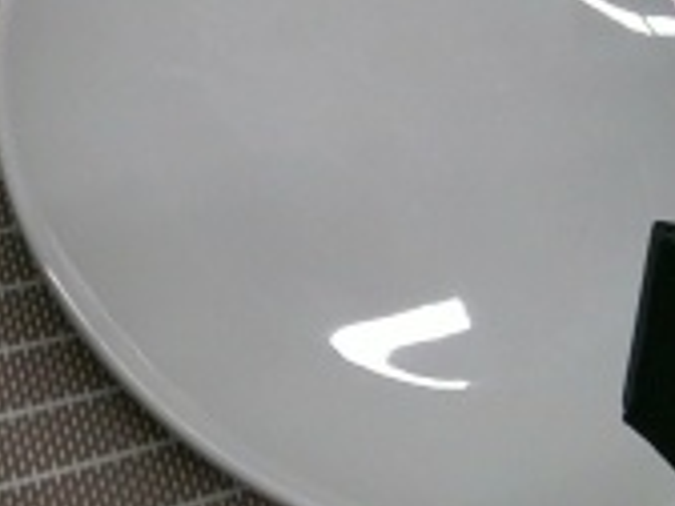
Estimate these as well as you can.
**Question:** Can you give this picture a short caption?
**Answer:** An empty, shiny plate on a woven, striped surface.

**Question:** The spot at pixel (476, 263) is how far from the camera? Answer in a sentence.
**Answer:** The depth is 0.218 meters.

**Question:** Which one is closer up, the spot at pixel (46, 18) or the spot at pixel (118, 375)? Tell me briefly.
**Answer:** The spot at pixel (118, 375), it seems.

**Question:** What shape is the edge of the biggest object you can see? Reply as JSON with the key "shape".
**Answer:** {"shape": "curved"}

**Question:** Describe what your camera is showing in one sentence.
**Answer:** A glossy, pale grey plate with bright reflections fills most of the view, resting on a brown woven surface with light stripes, and a black object juts in from the right edge.

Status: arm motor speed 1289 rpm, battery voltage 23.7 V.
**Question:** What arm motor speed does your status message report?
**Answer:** The arm motor speed is reported as 1289 rpm.

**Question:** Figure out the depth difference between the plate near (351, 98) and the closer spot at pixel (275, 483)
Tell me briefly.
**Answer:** Something like 0.068 meters.

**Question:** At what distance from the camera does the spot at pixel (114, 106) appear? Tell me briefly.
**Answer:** About 0.193 meters from the camera.

